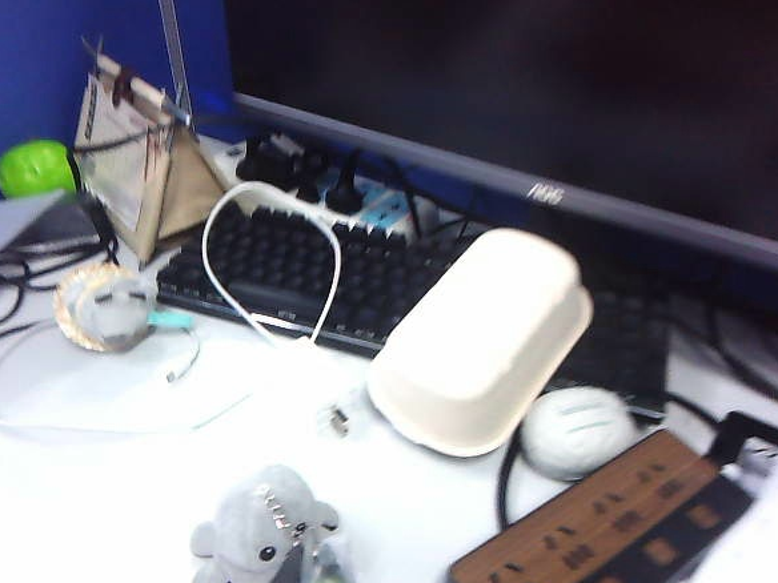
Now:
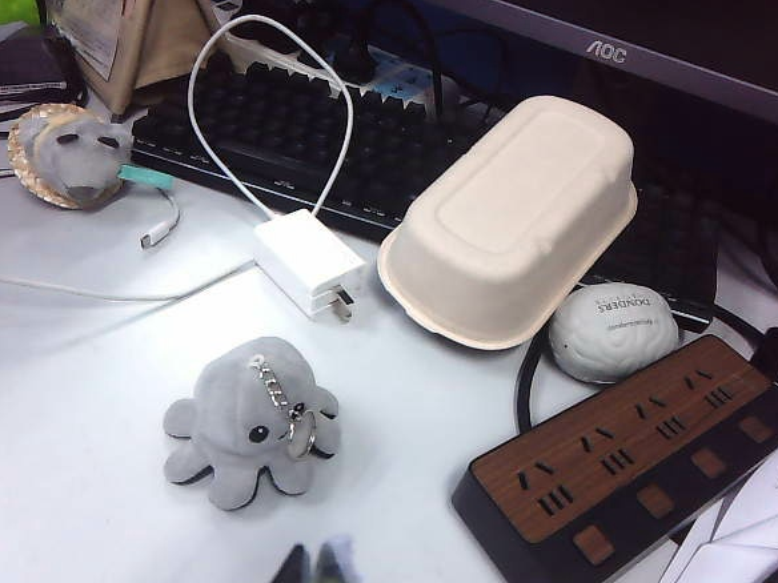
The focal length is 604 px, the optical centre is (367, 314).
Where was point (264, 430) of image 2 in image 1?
[272, 550]
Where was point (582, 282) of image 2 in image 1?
[547, 387]
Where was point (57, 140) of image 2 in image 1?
[95, 300]
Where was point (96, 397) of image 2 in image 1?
[133, 523]
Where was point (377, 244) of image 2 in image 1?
[368, 361]
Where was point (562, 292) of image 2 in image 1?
[529, 398]
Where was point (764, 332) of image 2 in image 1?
[722, 418]
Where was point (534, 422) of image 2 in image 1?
[511, 520]
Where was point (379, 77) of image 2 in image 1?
[366, 207]
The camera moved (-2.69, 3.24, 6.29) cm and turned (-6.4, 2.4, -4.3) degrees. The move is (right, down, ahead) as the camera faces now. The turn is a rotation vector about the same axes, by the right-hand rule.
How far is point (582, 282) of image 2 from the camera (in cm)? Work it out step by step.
Match in image 1: (547, 387)
Lens distortion: small
With the camera's turn undone = (547, 387) rotated by (6.4, -2.4, 4.3) degrees = (515, 331)
Parallax in x = 515 - 582 = -67 px
Pixels from centre = 515 - 367 = 148 px
Depth = (focal length * move right - pixels from centre * move ahead) / parallax = (604 * (-2.69) - 148 * 6.29) / (-67) = (-1624.76 - 930.92) / (-67) = -2555.68 / (-67) = 38.1 cm
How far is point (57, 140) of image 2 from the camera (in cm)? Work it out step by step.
Match in image 1: (95, 300)
Lens distortion: small
With the camera's turn undone = (95, 300) rotated by (6.4, -2.4, 4.3) degrees = (65, 209)
Parallax in y = 209 - 140 = 69 px
Pixels from centre = 209 - 314 = -105 px
Depth = (focal length * move down - pixels from centre * move ahead) / parallax = (604 * 3.24 - (-105) * 6.29) / 69 = (1956.96 - (-660.45)) / 69 = 2617.41 / 69 = 37.9 cm
